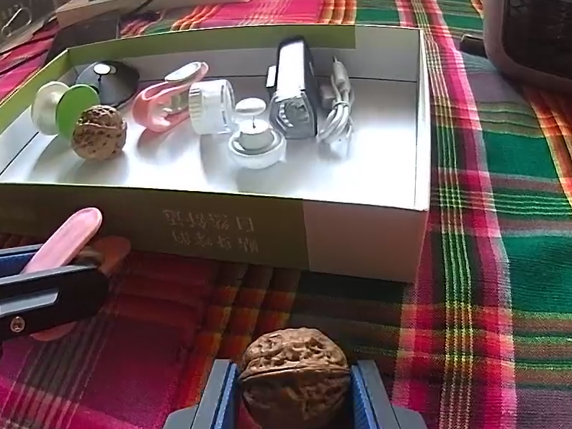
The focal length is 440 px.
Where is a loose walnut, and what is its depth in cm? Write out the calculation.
Position in the image: (295, 380)
Opposite edges: (242, 398), (348, 363)
Apparent size = √((348 - 242)² + (398 - 363)²) = 112 px
Actual size ≈ 2.9 cm
Depth = focal length · actual size / apparent size = 440 · 2.9 / 112 = 11.4 cm
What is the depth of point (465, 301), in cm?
14.2
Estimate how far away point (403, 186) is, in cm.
17.9
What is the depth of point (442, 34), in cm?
29.2
